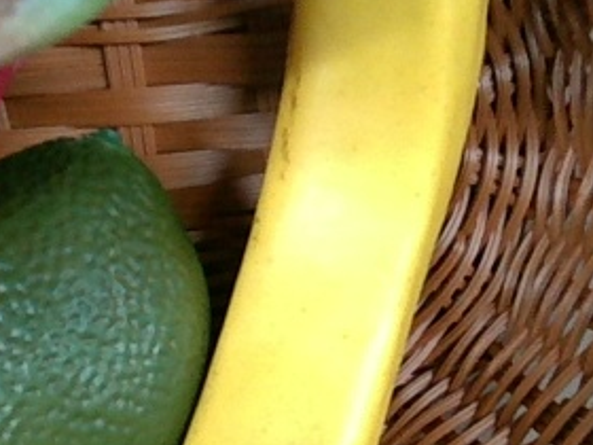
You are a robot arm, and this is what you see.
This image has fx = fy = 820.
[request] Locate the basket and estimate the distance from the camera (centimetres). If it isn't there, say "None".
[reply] (x=572, y=246), 18.2cm
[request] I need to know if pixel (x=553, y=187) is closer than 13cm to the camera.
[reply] no
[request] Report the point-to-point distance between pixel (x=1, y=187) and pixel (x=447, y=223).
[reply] 10.0cm
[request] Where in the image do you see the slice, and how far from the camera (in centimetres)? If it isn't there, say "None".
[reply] None
